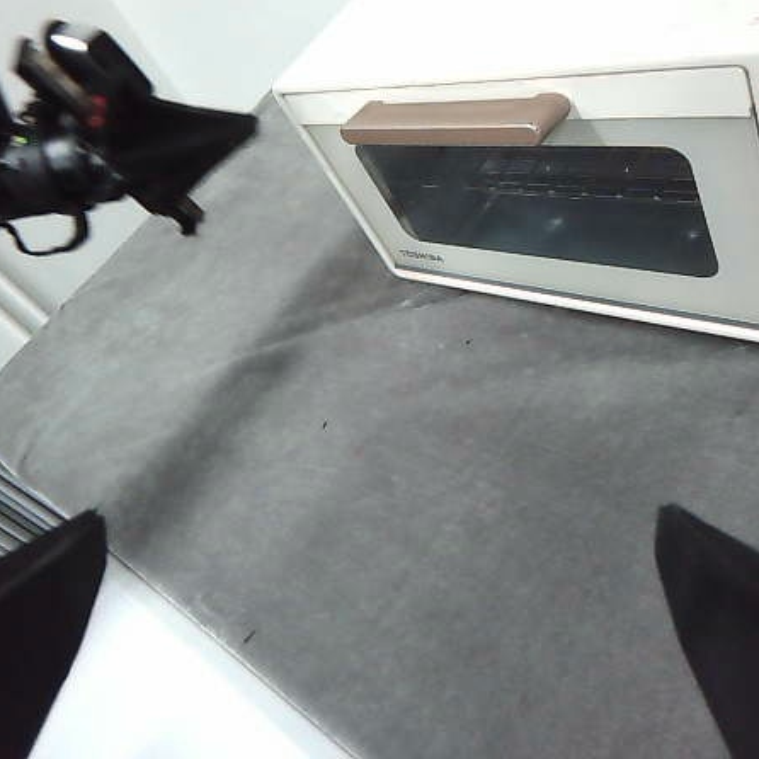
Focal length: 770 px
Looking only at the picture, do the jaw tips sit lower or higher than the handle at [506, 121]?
Lower.

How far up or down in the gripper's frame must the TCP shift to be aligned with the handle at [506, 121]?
Up: 41 mm.

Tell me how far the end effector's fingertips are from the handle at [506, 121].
282 mm.

